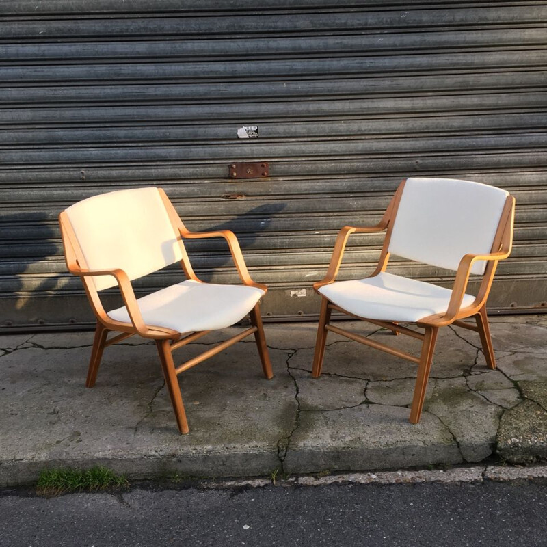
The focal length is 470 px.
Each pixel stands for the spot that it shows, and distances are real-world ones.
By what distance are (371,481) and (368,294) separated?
0.92 meters

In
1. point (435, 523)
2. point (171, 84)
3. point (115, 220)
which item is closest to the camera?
point (435, 523)

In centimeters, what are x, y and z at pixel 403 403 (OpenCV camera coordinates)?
(68, 68, 245)

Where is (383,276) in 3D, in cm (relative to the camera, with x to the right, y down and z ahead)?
(67, 2, 285)

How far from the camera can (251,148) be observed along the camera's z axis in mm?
3238

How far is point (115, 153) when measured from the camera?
127 inches

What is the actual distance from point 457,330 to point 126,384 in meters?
2.26

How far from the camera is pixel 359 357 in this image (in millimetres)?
2992

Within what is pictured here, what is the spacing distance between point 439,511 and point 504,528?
0.24 metres

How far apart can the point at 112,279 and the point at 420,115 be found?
89.7 inches

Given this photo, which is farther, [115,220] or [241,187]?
[241,187]

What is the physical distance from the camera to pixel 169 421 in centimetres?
235

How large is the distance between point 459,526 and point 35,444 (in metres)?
1.91

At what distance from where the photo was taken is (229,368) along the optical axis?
2883mm

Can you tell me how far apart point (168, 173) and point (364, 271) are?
1.59m

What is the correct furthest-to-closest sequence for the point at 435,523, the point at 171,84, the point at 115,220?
the point at 171,84
the point at 115,220
the point at 435,523

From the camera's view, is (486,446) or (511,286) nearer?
(486,446)

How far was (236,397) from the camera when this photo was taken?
255cm

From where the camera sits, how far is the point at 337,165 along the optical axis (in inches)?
129

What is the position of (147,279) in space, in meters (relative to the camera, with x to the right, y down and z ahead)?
(-0.93, 0.05, 3.44)

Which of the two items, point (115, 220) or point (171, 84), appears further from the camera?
point (171, 84)

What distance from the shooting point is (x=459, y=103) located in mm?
3162

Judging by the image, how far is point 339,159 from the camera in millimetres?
3275
